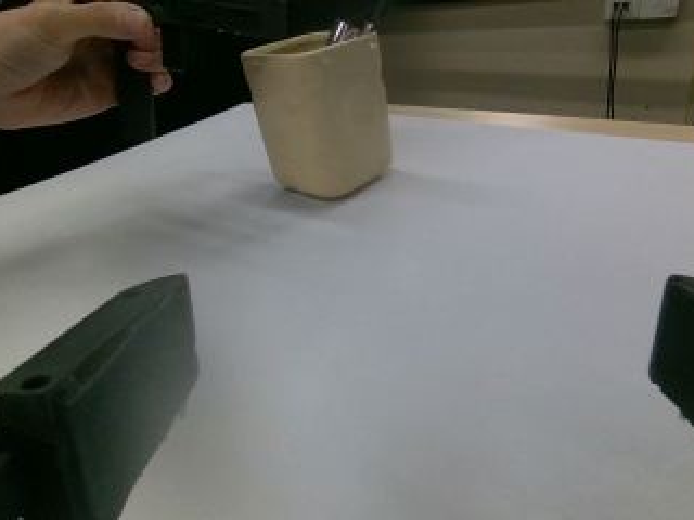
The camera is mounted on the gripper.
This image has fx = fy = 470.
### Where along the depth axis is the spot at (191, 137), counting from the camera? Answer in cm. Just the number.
59.3

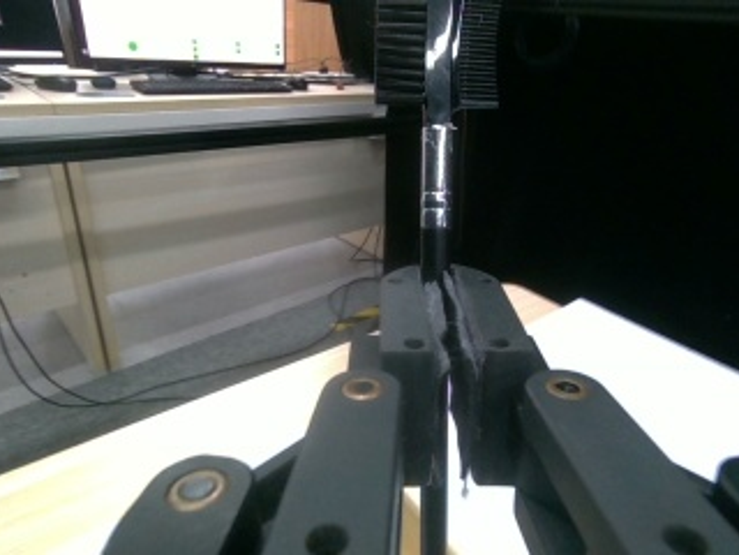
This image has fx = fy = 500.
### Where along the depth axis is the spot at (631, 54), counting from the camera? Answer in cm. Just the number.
91.6

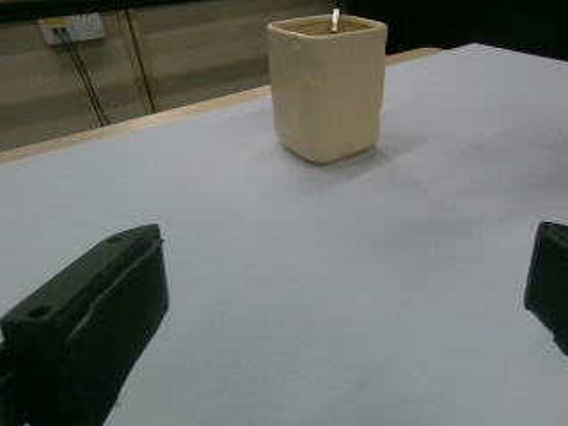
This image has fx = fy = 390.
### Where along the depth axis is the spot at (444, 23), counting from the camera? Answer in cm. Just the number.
128.2

